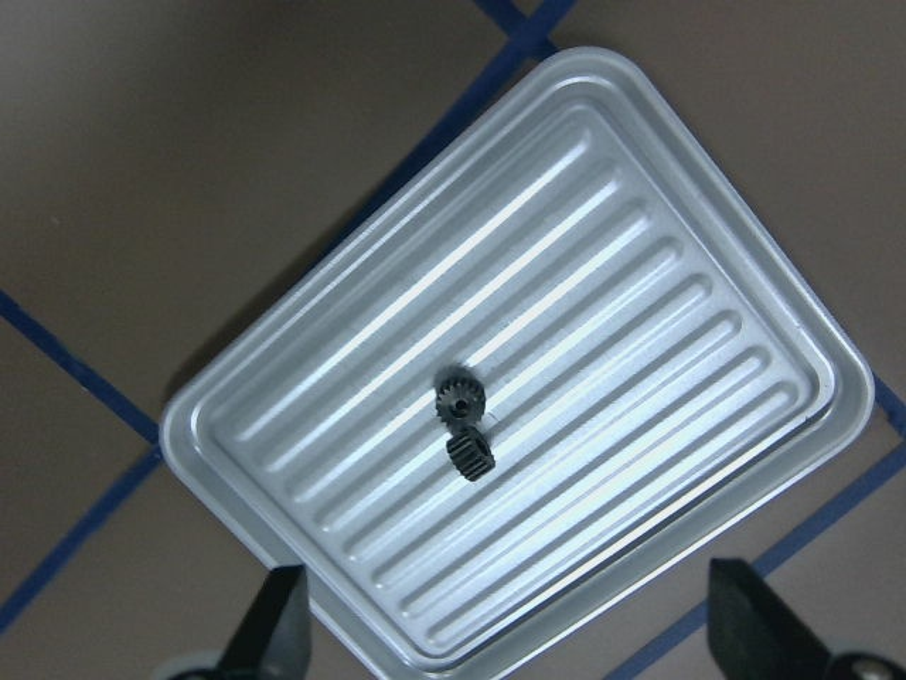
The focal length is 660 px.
With 50 mm more along my pointing direction, would I still be short of the small black bearing gear @ x=470, y=452? Yes or no?
Yes.

How far do the fingertips need to slide left or right to match up with the small black bearing gear @ x=470, y=452, in mm? Use signs: + is right.
-6

